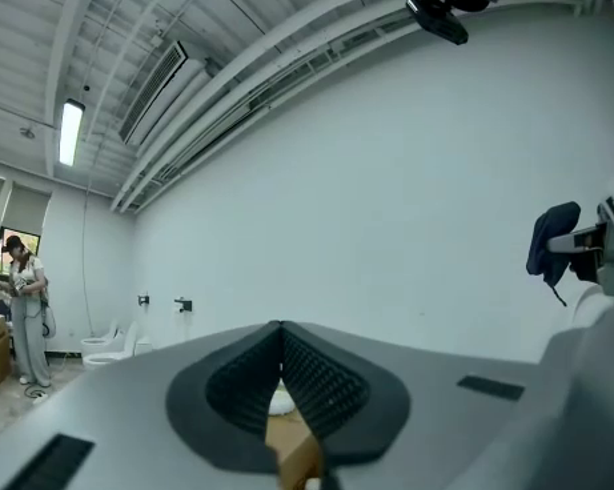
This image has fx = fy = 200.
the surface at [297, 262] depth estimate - 1.09 m
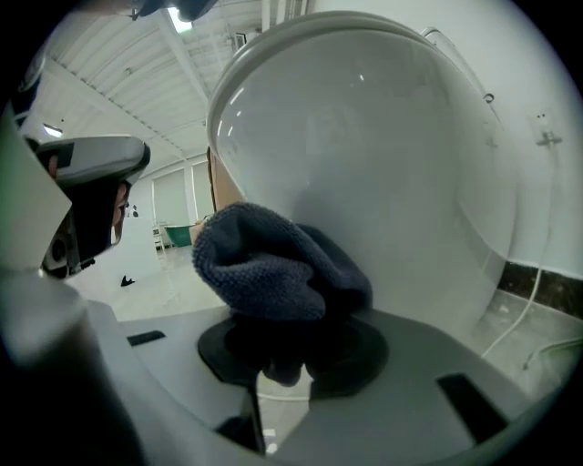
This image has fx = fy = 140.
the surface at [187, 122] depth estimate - 2.17 m
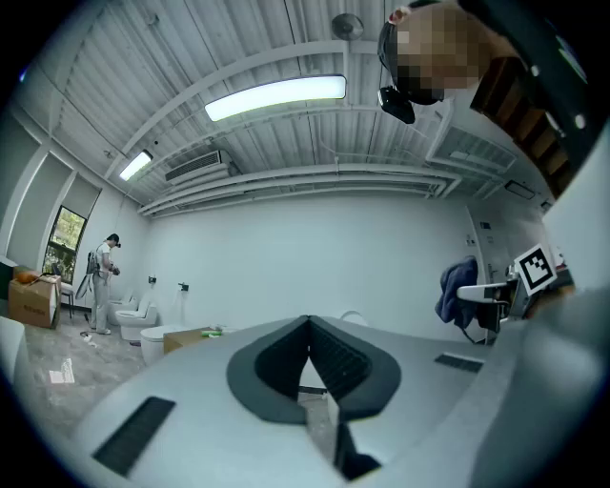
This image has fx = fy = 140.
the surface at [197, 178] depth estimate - 1.76 m
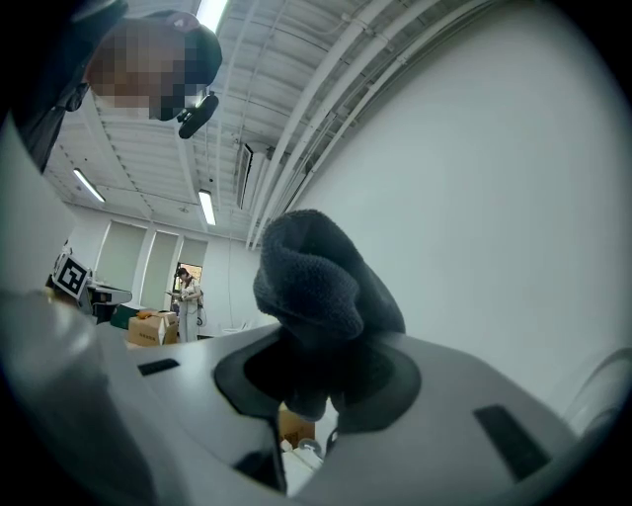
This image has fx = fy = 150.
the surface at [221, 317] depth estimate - 3.12 m
